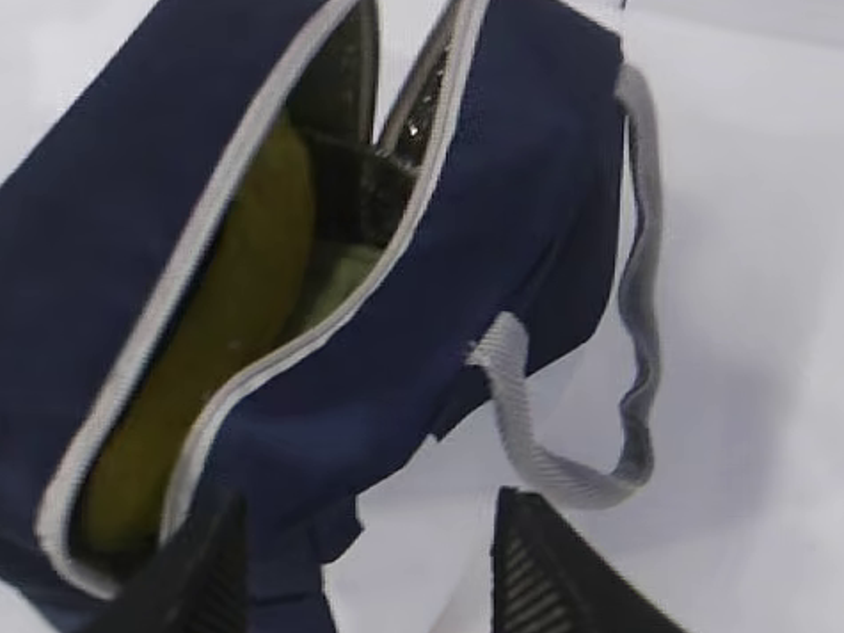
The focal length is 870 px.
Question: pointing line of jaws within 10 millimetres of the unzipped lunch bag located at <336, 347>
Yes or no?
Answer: No

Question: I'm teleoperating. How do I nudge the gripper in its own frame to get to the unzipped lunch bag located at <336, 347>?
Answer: Left: 6 millimetres; down: 24 millimetres; forward: 128 millimetres

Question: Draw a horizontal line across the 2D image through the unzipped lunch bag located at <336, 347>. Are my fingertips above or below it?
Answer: Below

